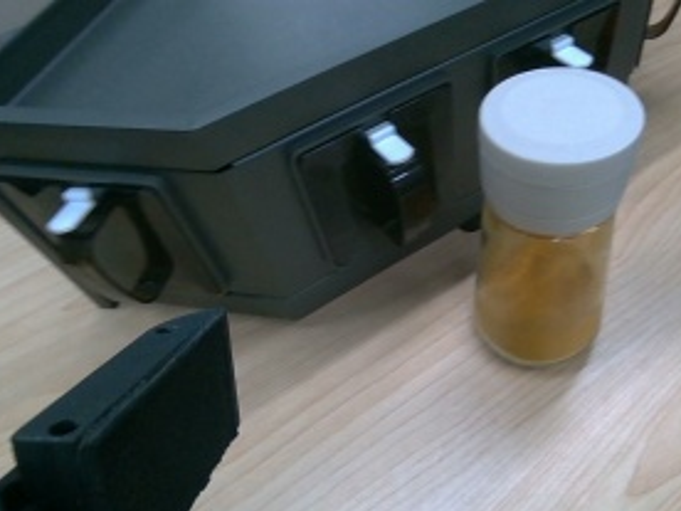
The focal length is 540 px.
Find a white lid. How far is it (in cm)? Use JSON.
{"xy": [558, 139], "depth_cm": 16.7}
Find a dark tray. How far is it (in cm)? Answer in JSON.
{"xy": [206, 127], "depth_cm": 18.9}
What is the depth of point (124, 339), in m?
0.312
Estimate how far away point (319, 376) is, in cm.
28.6
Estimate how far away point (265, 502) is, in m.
0.248
